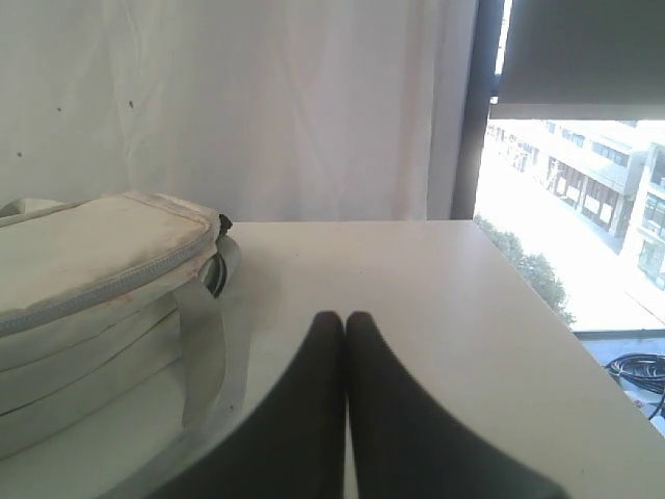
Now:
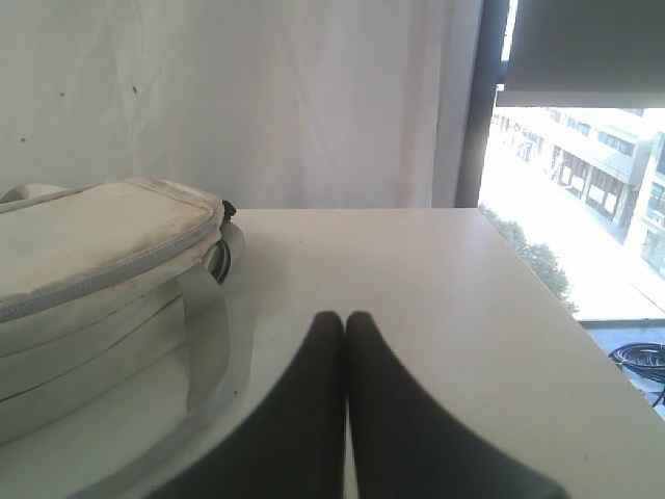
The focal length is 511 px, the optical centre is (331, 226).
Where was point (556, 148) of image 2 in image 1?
[551, 159]
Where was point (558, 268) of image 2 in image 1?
[555, 279]
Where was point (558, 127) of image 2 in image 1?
[553, 138]
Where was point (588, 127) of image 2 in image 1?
[583, 138]
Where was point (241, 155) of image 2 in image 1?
[238, 168]
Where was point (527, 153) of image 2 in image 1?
[522, 164]
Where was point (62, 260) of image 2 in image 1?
[58, 275]
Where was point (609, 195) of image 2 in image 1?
[605, 206]
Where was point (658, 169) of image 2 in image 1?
[652, 180]
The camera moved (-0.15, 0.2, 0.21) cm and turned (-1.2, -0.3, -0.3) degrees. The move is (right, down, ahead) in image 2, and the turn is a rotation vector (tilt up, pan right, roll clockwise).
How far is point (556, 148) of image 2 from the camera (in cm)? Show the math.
Same point in image 1: (551, 159)
Lens distortion: small
Without the rotation = (551, 159) rotated by (1.2, 0.3, 0.3) degrees = (555, 149)
Parallax in x = 555 − 556 = -1 px, too small to triangulate
Depth ≈ 127.2 cm
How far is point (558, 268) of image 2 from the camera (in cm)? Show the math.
Same point in image 1: (555, 279)
Lens distortion: small
Without the rotation = (555, 279) rotated by (1.2, 0.3, 0.3) degrees = (557, 269)
Parallax in x = 557 − 558 = -1 px, too small to triangulate
Depth ≈ 145.1 cm
